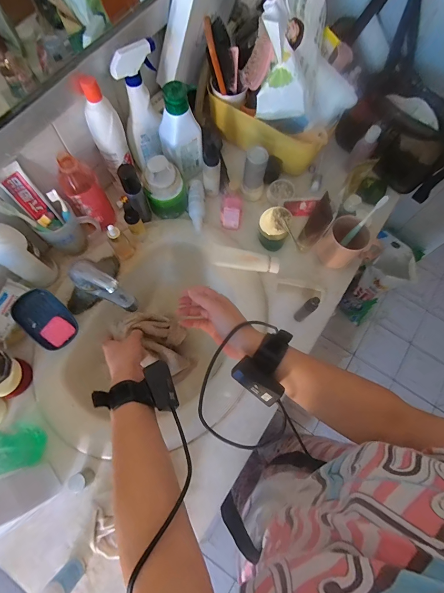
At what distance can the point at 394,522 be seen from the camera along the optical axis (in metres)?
0.239

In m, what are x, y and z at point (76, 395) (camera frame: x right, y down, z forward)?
(-0.274, 0.186, 0.585)

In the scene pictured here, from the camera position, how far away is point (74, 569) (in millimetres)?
479

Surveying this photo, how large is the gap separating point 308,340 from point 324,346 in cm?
82.5

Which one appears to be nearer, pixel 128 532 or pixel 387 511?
pixel 387 511

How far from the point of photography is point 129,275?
2.227ft

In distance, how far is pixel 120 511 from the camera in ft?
1.016

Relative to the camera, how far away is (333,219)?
1.929 feet

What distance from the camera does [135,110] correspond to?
1.944 ft

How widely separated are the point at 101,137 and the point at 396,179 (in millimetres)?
635

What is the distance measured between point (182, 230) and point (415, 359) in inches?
44.73

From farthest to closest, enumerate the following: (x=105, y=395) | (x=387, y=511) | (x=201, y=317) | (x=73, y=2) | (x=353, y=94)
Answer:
(x=73, y=2) > (x=353, y=94) > (x=201, y=317) > (x=105, y=395) > (x=387, y=511)

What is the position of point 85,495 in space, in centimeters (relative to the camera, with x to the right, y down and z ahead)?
(-23.6, 34.4, 54.0)

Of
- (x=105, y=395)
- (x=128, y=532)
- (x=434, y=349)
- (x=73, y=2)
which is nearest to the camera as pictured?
(x=128, y=532)

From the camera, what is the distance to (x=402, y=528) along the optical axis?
231mm

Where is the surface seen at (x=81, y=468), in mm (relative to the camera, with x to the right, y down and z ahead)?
(-247, 303, 550)

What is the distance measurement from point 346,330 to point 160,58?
1.170 m

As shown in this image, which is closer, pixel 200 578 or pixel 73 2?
pixel 200 578

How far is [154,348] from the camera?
1.905 ft

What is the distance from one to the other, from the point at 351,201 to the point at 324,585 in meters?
0.558

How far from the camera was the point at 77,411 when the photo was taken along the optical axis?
57.7 cm

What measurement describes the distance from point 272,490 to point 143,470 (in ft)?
0.916

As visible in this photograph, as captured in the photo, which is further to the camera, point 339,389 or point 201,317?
point 201,317
